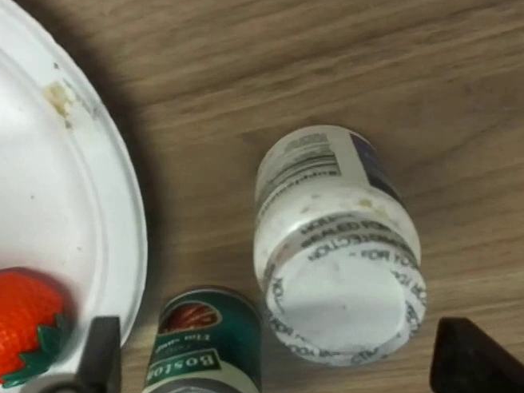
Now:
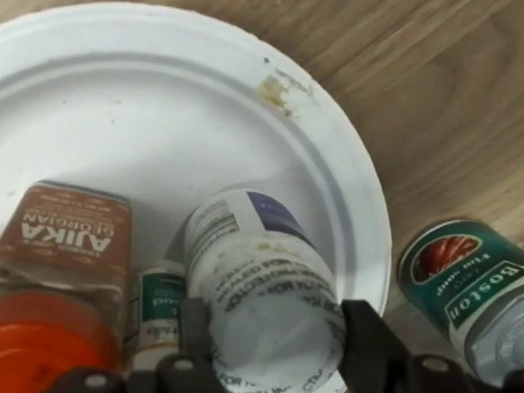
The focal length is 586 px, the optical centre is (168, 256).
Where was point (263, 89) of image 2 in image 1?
[48, 92]
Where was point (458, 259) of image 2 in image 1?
[189, 328]
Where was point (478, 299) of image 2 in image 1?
[166, 373]
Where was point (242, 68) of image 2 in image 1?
[32, 63]
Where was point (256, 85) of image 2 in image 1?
[43, 85]
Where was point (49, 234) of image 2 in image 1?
out of view
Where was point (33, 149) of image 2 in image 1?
out of view
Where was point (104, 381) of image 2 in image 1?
on the gripper
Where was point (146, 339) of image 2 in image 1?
out of view
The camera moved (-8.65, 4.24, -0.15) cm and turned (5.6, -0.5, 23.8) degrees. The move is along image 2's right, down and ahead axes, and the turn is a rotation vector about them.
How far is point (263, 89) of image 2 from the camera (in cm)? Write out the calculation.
Match in image 1: (48, 92)
Lens distortion: small
Corrected for the turn = (48, 92) rotated by (-5.6, 0.5, -23.8) degrees = (12, 211)
Disparity in x = 12 - 263 = -251 px
Pixels from centre = 12 - 168 = -156 px
Depth = (focal length * move right - pixels from centre * move ahead) / disparity = (586 * (-8.65) - (-156) * (-0.15)) / (-251) = (-5068.9 - 23.4) / (-251) = -5092.3 / (-251) = 20.3 cm
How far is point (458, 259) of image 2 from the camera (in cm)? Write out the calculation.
Match in image 1: (189, 328)
Lens distortion: small
Corrected for the turn = (189, 328) rotated by (-5.6, 0.5, -23.8) degrees = (234, 369)
Disparity in x = 234 - 458 = -224 px
Pixels from centre = 234 - 168 = 66 px
Depth = (focal length * move right - pixels from centre * move ahead) / disparity = (586 * (-8.65) - 66 * (-0.15)) / (-224) = (-5068.9 - (-9.9)) / (-224) = -5059 / (-224) = 22.6 cm
